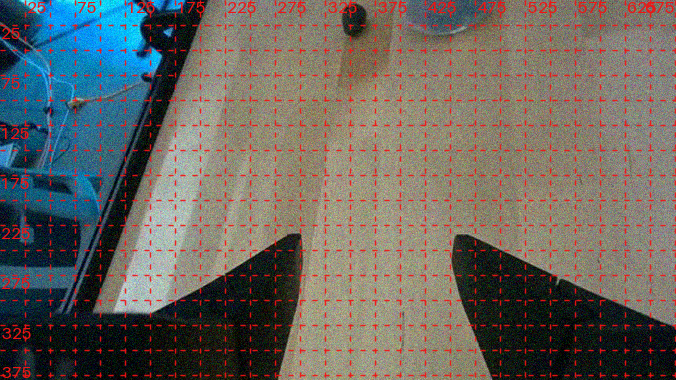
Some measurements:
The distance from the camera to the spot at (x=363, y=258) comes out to 9.4 inches.
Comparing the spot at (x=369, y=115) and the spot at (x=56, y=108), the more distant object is the spot at (x=56, y=108).
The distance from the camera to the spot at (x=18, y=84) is 129.1 inches.
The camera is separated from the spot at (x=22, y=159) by 100.0 inches.
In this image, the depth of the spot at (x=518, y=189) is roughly 8.4 inches.
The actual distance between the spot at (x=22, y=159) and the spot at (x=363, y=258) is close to 131.5 inches.
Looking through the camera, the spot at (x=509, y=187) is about 8.5 inches away.
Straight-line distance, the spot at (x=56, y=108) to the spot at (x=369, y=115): 137.5 inches.
